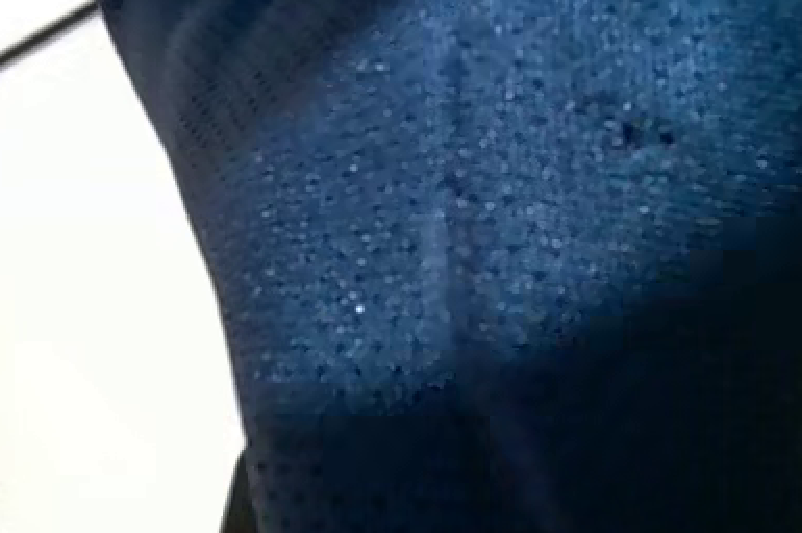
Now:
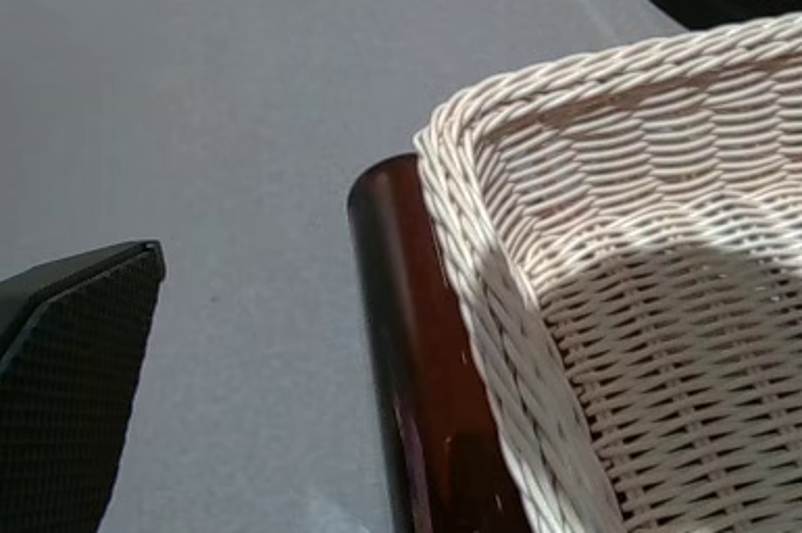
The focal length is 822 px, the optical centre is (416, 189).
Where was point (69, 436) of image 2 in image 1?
on the gripper
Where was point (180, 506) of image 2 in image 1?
out of view
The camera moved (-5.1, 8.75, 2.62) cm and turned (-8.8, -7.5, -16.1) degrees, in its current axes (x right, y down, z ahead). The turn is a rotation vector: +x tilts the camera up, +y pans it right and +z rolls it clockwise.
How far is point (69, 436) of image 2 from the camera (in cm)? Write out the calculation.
Same point in image 1: it moves with the camera, so can't triangulate
Depth ≈ 8.4 cm
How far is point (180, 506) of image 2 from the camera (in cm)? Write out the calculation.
Same point in image 1: out of view, so can't triangulate
Depth ≈ 65.6 cm
